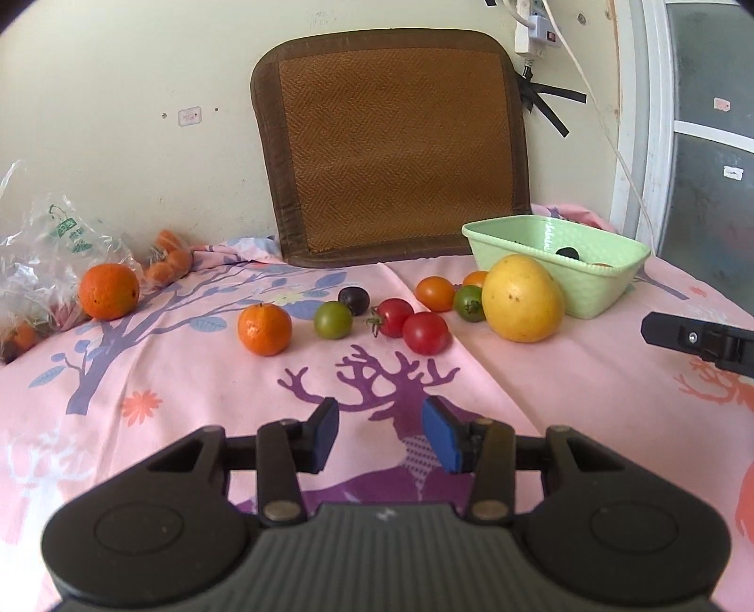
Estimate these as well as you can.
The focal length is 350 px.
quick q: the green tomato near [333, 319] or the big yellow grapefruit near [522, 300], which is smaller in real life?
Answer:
green tomato
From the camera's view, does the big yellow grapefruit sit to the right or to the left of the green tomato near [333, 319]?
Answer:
right
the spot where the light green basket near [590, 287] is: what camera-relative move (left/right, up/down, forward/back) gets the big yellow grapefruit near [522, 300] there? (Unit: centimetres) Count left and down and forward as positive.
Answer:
(-7.6, -1.4, 3.2)
